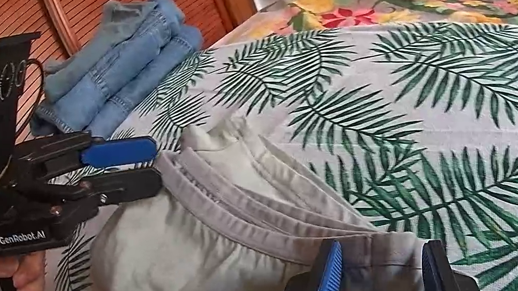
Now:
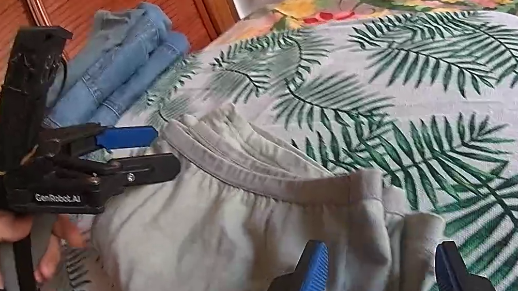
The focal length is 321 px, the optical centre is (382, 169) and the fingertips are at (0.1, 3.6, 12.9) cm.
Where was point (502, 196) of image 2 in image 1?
out of view
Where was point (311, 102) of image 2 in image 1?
[332, 119]
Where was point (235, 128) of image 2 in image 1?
[246, 144]
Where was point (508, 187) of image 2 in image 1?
out of view
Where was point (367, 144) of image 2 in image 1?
[392, 177]
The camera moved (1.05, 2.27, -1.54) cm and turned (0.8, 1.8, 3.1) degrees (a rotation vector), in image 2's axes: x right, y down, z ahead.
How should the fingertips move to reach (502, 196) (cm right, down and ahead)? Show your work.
Same point in image 1: out of view, so can't triangulate
Depth ≈ 16.2 cm
Right of the camera ≈ 6.4 cm
Down from the camera ≈ 1.5 cm
From the fingertips = (right, down, depth) − fingertips = (6.4, 1.5, 16.2) − (0.1, 3.6, 12.9) = (6.3, -2.1, 3.3) cm
Between the fingers? no
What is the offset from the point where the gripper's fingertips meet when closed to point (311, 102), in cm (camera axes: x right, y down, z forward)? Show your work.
Same point in image 1: (332, 119)
Lens distortion: too large to triangulate
Depth ≈ 25.4 cm
Right of the camera ≈ -5.7 cm
Down from the camera ≈ -5.5 cm
From the fingertips = (right, down, depth) − fingertips = (-5.7, -5.5, 25.4) − (0.1, 3.6, 12.9) = (-5.8, -9.1, 12.5) cm
Between the fingers? no
